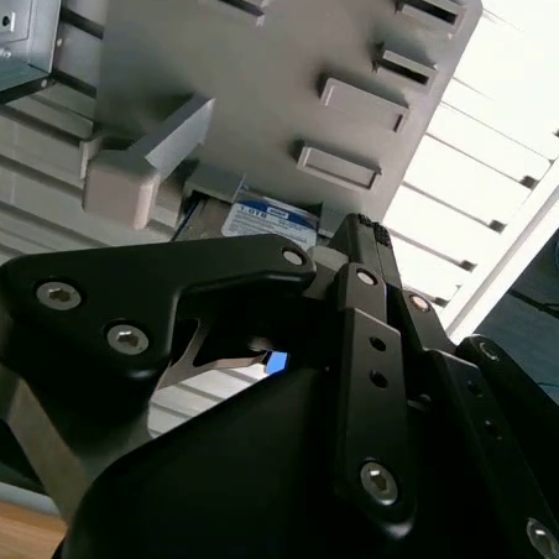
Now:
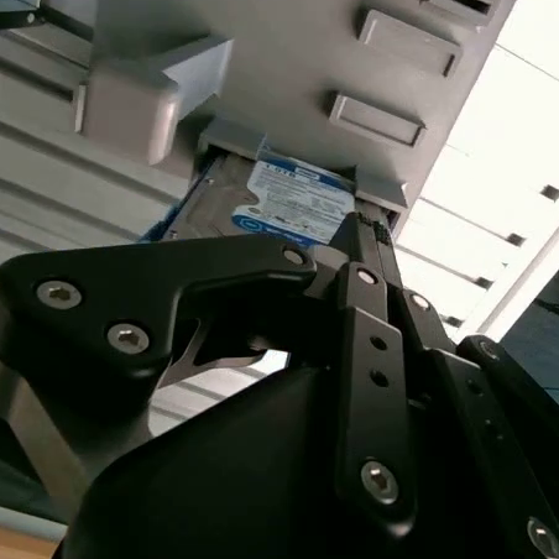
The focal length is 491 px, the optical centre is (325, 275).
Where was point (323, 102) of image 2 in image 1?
[292, 150]
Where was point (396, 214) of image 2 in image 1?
hidden
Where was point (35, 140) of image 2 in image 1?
[47, 178]
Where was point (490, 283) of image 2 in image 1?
[446, 302]
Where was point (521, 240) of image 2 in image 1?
[472, 266]
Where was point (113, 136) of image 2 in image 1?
[107, 210]
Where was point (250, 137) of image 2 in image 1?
[229, 181]
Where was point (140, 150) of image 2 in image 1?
[127, 222]
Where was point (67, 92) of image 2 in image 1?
[75, 138]
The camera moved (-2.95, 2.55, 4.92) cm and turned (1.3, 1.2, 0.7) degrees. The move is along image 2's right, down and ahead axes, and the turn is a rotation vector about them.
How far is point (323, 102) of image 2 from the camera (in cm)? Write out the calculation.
Match in image 1: (292, 150)
Lens distortion: small
With the camera's turn undone = (292, 150) rotated by (-1.3, -1.2, -0.7) degrees = (280, 162)
Disparity in y = 162 − 102 = 60 px
Pixels from centre = 162 − 275 = -113 px
Depth = (focal length × move down − pixels from centre × move ahead) / disparity = (491 × 2.55 − (-113) × 4.92) / 60 = (1252.05 − (-555.96)) / 60 = 1808.01 / 60 = 30.1 cm
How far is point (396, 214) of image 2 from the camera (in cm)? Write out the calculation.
Match in image 1: hidden, so can't triangulate
Depth ≈ 29.2 cm
